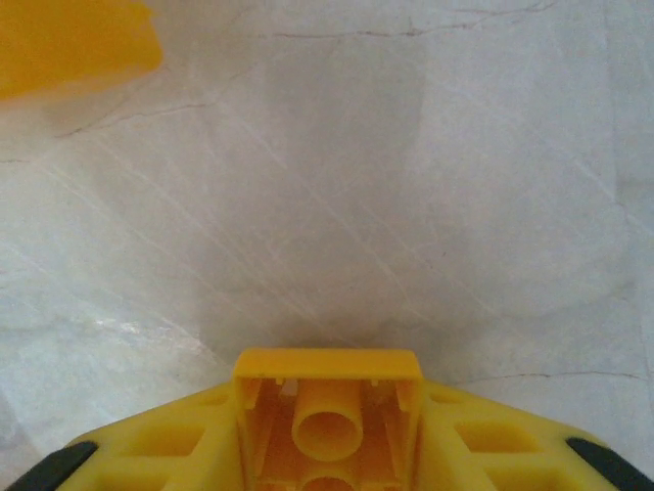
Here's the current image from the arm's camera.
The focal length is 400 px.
Find the depth of the yellow brick at column 327, row 410. Use meters.
0.074 meters.

How far is point column 521, row 231 from me, looking through this camera, in meters?
0.080 meters.

Is point column 117, row 311 less than 0.06 meters away from where the picture was taken? Write 1 for yes and 0 for no.
0

farther from camera: point column 547, row 439 than point column 401, row 346? Write 1 for yes and 0 for no.
0

Kindly provide the distance between point column 401, row 346 and the yellow brick at column 327, row 410. Use meters.
0.025 meters.

How far is point column 69, row 182 from where the picture was taken, in meters?
0.079 meters.

